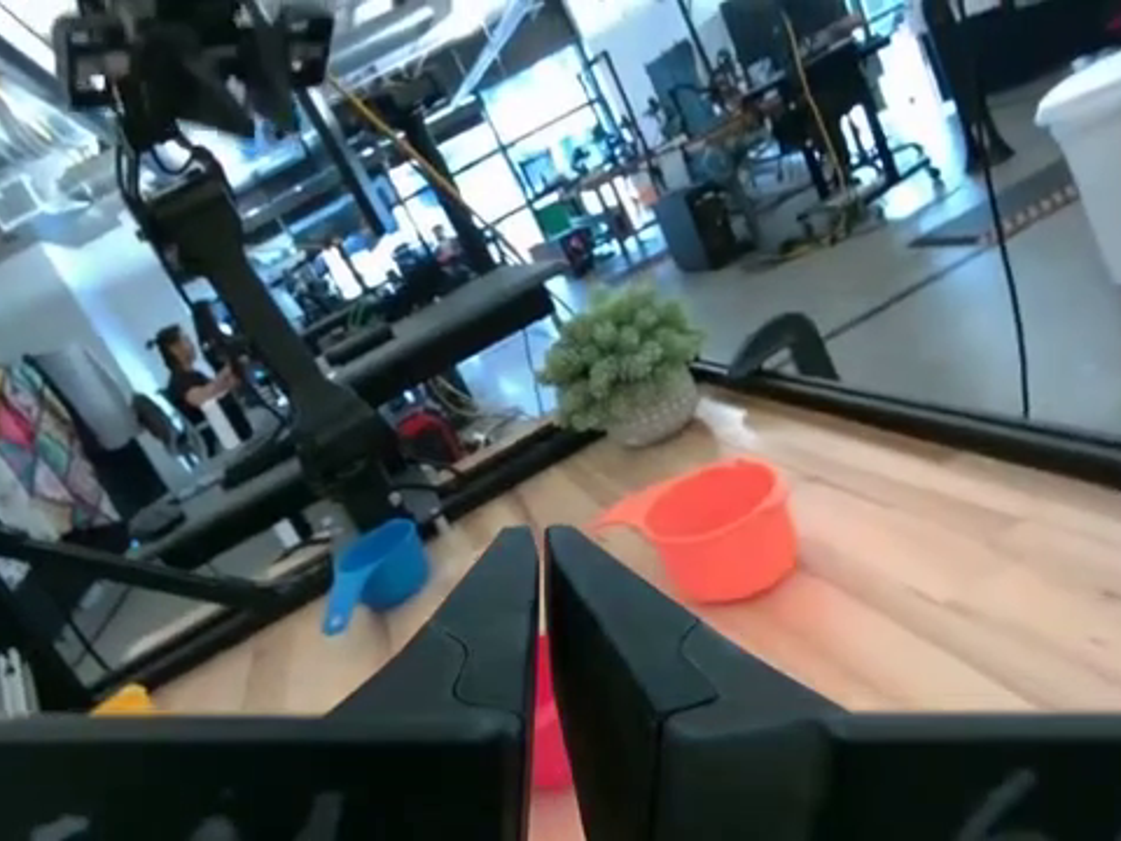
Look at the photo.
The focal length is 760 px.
Operator: How wide should I open the fingers to get around the blue cup at column 381, row 561? Give it in centimetres. A rough figure will do.
Robot: It's about 9 centimetres across.
Operator: Depth-wise, the blue cup at column 381, row 561 or the orange cup at column 741, row 524: which comes first?
Robot: The orange cup is closer.
